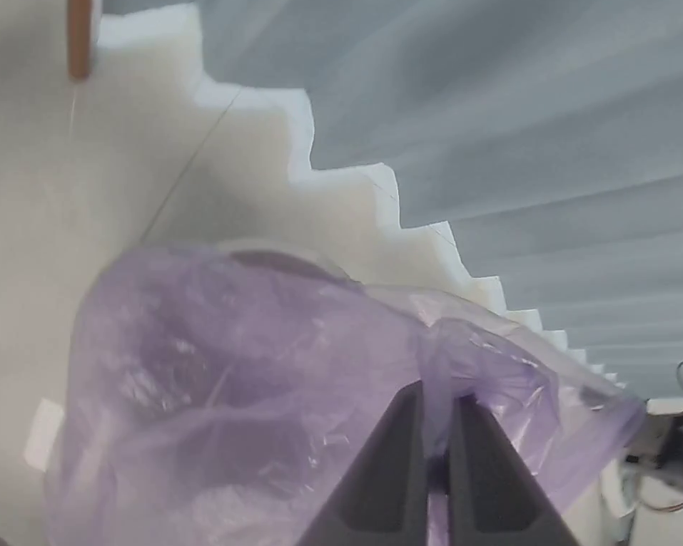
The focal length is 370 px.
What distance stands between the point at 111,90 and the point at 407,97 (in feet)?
1.268

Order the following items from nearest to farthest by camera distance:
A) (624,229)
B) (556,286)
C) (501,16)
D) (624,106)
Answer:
1. (501,16)
2. (624,106)
3. (624,229)
4. (556,286)

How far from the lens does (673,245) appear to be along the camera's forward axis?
436 millimetres

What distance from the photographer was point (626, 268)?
1.979 feet

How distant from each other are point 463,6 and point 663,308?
0.840 meters

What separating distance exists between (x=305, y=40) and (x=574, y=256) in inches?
22.18

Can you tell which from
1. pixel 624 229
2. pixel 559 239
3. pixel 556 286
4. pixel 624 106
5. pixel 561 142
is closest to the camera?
pixel 624 106

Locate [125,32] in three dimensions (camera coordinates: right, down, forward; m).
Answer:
(-0.321, -0.310, 0.424)

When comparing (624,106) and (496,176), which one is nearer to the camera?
(624,106)

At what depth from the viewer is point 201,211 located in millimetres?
497

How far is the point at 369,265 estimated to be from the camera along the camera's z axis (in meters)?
0.662

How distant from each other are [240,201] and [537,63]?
42.4 centimetres

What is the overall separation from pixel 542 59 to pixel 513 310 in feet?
2.366

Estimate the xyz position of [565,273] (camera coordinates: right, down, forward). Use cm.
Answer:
(47.6, 1.6, 70.7)

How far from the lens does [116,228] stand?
432 mm

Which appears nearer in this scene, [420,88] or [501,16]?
[501,16]

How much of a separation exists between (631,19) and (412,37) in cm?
25.3

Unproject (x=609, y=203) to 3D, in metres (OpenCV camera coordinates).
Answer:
(0.429, -0.099, 0.489)

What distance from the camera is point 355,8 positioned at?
1.107 feet

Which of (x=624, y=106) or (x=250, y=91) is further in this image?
(x=250, y=91)

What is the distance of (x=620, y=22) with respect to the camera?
193mm

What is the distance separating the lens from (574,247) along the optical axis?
569mm

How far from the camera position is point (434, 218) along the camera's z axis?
60.8 centimetres
